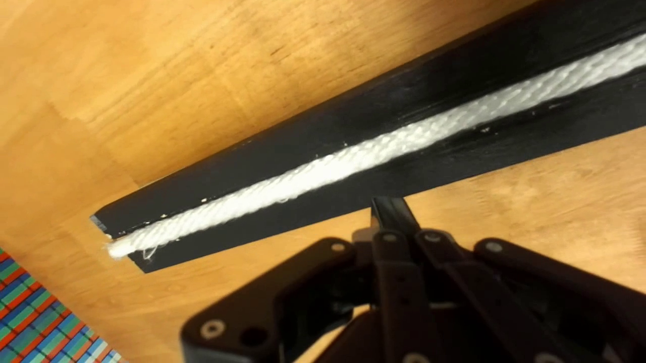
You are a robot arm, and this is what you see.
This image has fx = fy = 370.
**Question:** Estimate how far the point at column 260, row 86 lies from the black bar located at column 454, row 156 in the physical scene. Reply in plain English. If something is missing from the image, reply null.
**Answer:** Measured in 3D, the distance from the black bar located at column 454, row 156 to the point at column 260, row 86 is 14.4 centimeters.

